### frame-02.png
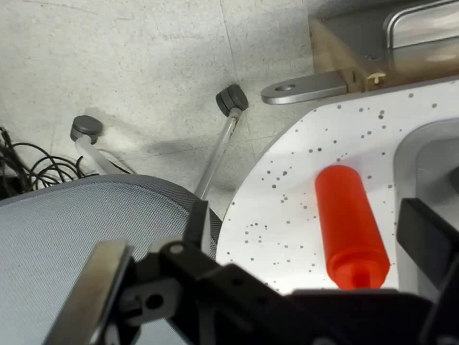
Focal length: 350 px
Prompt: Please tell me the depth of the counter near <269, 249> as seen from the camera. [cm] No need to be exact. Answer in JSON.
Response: {"answer_cm": 30}

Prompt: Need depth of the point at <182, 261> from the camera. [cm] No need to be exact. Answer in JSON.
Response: {"answer_cm": 10}

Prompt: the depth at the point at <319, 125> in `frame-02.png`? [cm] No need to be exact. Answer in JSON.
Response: {"answer_cm": 24}

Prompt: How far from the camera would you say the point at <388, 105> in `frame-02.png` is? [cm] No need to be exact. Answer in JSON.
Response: {"answer_cm": 23}

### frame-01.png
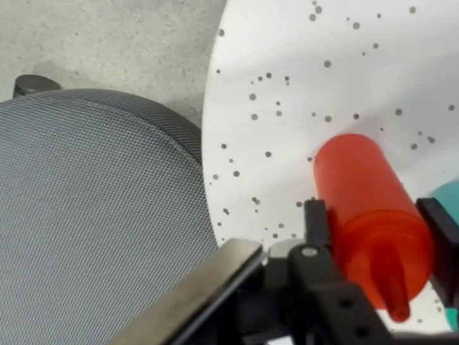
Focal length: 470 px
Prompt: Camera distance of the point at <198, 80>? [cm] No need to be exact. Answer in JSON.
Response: {"answer_cm": 79}

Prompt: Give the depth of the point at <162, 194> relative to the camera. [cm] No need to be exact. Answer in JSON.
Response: {"answer_cm": 35}

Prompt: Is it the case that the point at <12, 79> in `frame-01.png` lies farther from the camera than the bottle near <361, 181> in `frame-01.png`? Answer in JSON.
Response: {"answer": true}

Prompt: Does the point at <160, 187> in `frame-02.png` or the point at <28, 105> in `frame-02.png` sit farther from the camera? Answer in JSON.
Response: {"answer": "point at <28, 105> in `frame-02.png`"}

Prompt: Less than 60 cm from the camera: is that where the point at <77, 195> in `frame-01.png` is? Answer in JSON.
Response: {"answer": true}

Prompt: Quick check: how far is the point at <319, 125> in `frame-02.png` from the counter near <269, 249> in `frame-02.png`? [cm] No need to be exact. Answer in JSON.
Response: {"answer_cm": 12}

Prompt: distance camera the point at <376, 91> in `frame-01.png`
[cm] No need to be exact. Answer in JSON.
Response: {"answer_cm": 20}

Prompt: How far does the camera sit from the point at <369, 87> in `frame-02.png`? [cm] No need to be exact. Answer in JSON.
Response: {"answer_cm": 24}

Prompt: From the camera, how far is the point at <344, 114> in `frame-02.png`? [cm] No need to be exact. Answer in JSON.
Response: {"answer_cm": 24}

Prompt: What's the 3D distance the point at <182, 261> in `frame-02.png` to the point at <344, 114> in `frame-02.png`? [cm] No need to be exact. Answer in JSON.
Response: {"answer_cm": 17}

